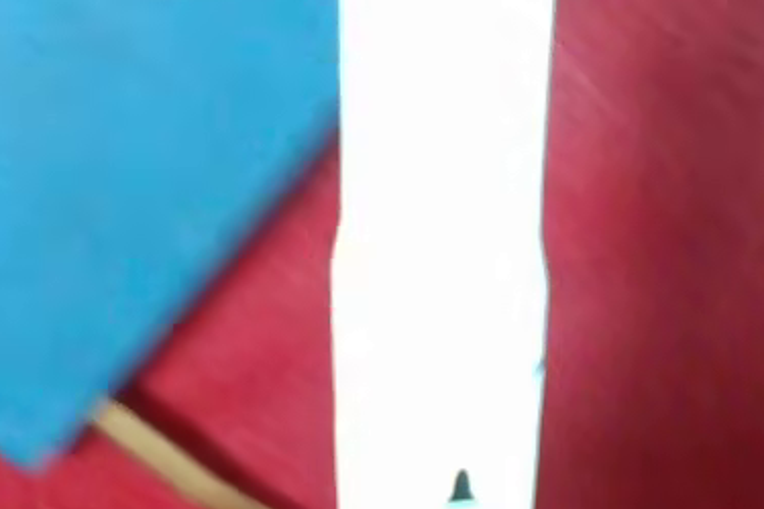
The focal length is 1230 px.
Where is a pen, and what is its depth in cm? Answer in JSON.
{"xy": [441, 338], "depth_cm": 9.0}
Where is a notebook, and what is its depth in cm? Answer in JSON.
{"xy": [25, 159], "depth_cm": 19.7}
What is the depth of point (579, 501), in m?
0.238
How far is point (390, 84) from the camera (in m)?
0.085
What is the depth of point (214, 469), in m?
0.230
